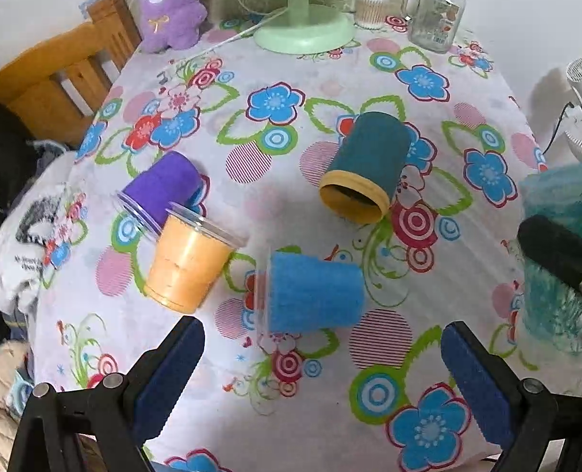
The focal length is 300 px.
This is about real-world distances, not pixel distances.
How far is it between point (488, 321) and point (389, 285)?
11.4cm

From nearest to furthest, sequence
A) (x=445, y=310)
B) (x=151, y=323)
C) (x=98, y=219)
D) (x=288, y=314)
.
(x=288, y=314)
(x=445, y=310)
(x=151, y=323)
(x=98, y=219)

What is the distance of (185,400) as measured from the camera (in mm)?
238

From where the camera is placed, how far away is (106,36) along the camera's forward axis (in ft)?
1.40

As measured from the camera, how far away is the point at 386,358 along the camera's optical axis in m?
0.24

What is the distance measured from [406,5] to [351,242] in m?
0.50

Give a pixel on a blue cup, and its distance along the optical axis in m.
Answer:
[313,292], 0.208 m

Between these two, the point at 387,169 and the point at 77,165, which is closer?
the point at 387,169

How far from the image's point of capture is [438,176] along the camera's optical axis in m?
0.30

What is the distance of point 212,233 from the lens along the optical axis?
235 mm

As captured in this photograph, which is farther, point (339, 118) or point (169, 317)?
point (339, 118)

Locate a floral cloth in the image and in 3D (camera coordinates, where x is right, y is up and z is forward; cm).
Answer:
(270, 429), at (-2.2, -17.3, 22.4)

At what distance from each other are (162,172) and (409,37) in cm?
46.2

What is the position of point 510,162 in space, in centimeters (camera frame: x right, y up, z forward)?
(28.8, 10.0, 30.2)

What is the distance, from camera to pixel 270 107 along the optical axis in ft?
1.17

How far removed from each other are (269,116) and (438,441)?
1.354ft

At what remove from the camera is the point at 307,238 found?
0.943 feet

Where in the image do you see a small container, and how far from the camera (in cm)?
(372,7), 38.3 cm

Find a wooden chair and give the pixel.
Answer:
[54,79]

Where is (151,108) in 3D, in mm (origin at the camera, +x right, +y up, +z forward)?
(-218, 193, 386)

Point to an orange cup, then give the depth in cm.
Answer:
[186,261], 23.0 cm

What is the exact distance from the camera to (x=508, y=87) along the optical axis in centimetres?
35.9

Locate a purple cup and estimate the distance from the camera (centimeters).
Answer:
(162, 189), 25.9 centimeters
